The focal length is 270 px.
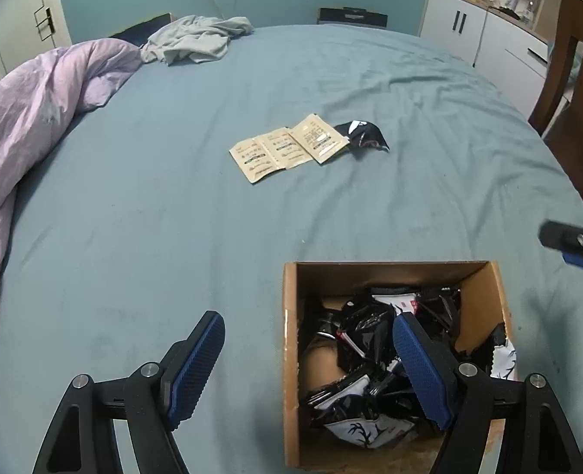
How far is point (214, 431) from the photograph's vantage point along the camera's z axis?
0.579 feet

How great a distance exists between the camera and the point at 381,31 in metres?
0.69

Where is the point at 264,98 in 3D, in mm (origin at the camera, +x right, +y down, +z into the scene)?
(-49, -239, 416)

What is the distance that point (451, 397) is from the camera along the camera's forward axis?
0.194ft

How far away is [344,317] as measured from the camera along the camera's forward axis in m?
0.20

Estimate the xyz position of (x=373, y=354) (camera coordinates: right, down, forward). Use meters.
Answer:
(0.057, 0.083, 0.169)

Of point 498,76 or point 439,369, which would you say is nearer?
point 439,369

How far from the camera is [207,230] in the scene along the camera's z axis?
27.8cm

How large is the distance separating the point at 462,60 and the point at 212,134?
0.85 meters

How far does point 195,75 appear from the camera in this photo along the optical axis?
0.49 m

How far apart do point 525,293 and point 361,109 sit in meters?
0.37

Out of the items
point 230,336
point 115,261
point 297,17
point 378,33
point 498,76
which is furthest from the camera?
point 297,17

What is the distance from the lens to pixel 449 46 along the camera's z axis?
1126 mm

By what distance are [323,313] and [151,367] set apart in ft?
0.51

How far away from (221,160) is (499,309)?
348 millimetres

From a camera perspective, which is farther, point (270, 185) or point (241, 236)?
point (270, 185)

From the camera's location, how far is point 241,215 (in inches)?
11.35

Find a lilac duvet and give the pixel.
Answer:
(18, 120)

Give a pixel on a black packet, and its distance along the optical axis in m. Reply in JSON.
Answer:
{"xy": [366, 135], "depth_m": 0.323}

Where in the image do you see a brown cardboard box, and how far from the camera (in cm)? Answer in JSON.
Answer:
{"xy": [291, 363], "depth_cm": 14.1}
